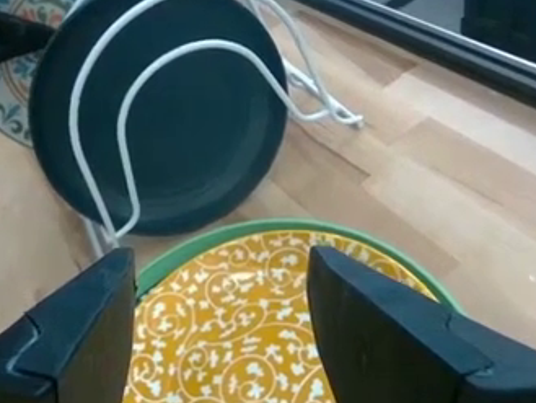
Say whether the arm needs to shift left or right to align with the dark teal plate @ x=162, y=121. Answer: Left
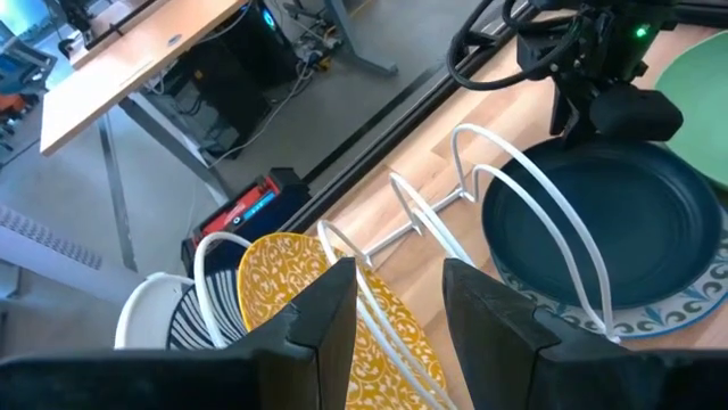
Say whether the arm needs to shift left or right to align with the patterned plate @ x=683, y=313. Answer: Right
